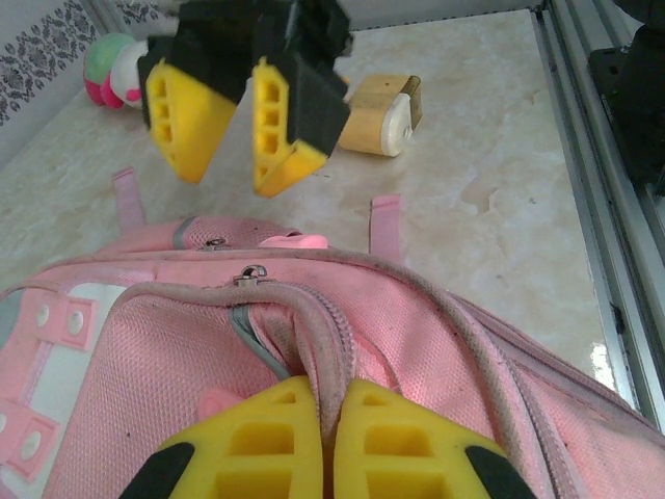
Looking through the camera, the point at (207, 405) is about 124 millimeters away.
The point at (560, 437) is at a depth of 97 millimeters.
Seen from the camera, the point at (347, 442) lies at a depth of 65 millimeters.
Between the point at (219, 79) and the point at (499, 186), the more distant from the lens is the point at (499, 186).
The point at (372, 93) has a depth from the camera of 401 millimeters.
